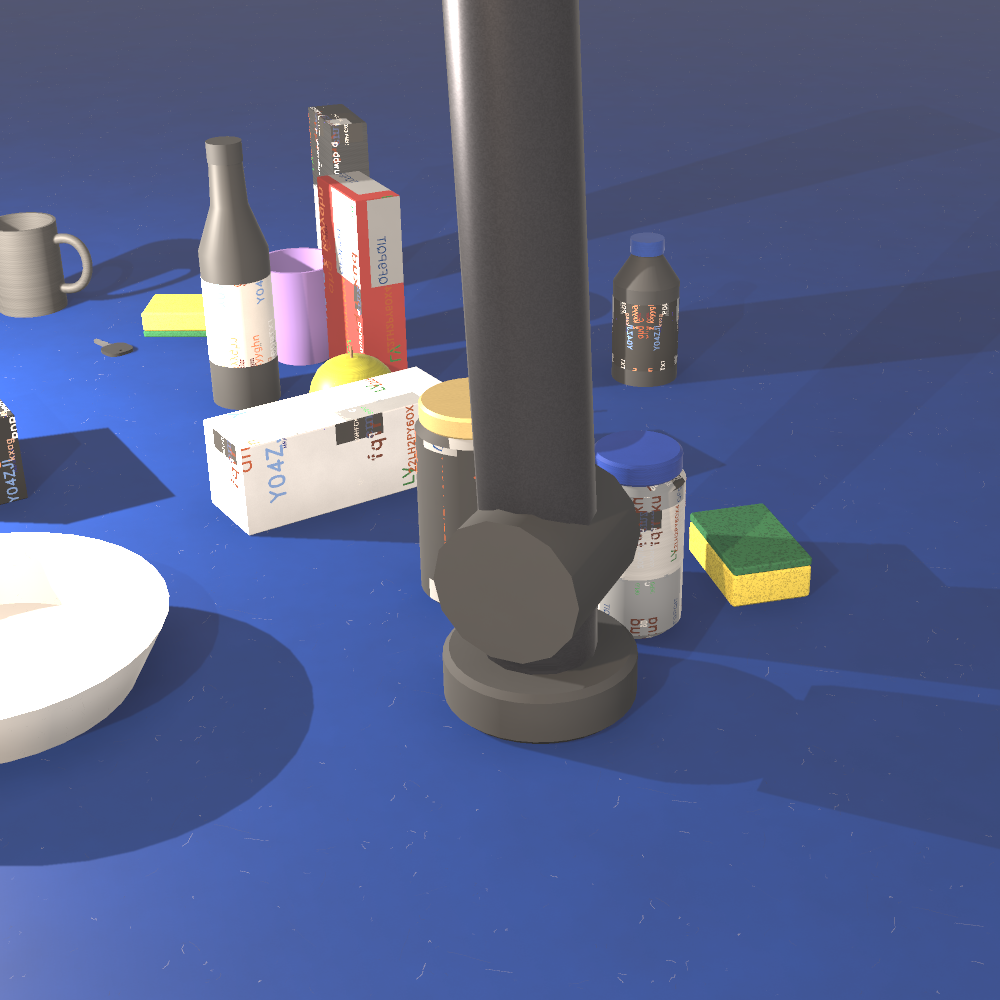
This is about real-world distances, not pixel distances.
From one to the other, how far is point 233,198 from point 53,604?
41.3 cm

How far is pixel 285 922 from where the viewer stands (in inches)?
32.43

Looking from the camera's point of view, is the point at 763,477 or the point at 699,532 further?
the point at 763,477

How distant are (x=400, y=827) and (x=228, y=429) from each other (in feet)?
1.38

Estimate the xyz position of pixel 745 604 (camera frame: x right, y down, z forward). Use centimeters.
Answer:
(16.7, 7.1, 109.9)

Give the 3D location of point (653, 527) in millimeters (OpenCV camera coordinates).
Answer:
(97, 17, 1022)

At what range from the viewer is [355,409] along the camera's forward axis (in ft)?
4.06

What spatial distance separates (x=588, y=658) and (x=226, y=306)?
558 mm

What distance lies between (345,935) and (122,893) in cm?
12.5

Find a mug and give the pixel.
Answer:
(36, 265)

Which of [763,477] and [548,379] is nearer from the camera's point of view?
[548,379]

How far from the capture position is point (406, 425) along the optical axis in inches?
49.10

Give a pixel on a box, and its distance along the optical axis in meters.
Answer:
(363, 268), 1.353 meters

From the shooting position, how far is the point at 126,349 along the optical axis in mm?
1549

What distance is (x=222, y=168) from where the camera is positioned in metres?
1.34

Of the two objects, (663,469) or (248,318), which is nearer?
(663,469)

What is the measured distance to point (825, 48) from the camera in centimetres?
280.9

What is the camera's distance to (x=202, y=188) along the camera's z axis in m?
2.07

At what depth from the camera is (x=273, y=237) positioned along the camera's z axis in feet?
6.15
